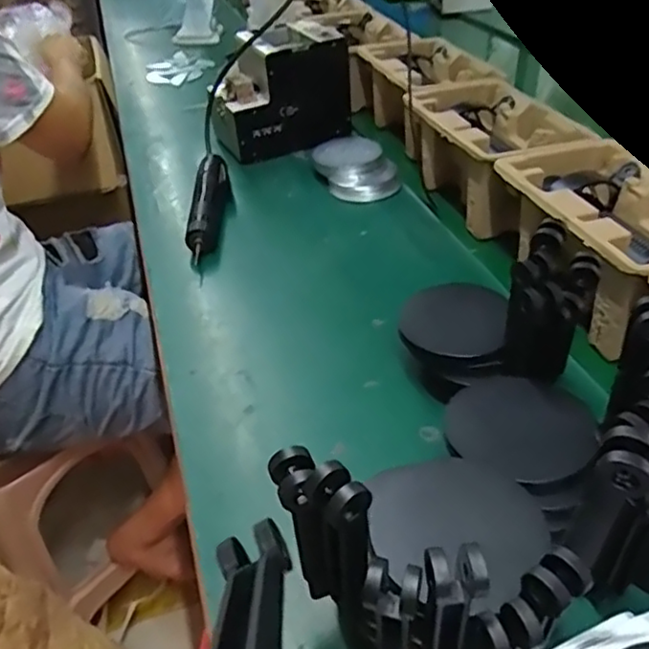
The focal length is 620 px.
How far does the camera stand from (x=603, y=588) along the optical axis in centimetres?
35.8

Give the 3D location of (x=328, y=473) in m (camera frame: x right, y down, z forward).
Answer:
(0.002, 0.065, 0.273)

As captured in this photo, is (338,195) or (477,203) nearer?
(477,203)

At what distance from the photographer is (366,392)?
1.755 ft

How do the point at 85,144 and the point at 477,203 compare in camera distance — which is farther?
the point at 85,144

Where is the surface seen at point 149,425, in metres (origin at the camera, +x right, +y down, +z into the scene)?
(-0.245, 0.142, 0.874)

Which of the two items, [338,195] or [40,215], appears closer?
[338,195]

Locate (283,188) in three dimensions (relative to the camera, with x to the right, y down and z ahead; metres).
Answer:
(-0.054, -0.182, 0.833)

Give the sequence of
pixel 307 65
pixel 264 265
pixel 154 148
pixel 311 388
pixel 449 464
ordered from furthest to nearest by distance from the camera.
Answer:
pixel 154 148
pixel 307 65
pixel 264 265
pixel 311 388
pixel 449 464

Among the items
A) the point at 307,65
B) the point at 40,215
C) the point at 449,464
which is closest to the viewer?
the point at 449,464

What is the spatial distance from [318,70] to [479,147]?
0.29 metres

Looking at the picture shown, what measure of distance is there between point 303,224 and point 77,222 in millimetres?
545

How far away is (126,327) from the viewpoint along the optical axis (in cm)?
83.1

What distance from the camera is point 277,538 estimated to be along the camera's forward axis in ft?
0.79

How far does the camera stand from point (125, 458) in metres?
1.32

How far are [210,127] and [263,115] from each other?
86 millimetres

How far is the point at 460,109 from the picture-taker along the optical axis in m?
0.79

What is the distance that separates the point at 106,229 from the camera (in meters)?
1.09

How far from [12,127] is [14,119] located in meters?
0.01

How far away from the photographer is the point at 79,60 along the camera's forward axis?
104.2 cm

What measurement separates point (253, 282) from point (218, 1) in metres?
1.04

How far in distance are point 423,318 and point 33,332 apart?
50.8cm

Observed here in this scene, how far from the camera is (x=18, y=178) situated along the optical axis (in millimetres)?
968
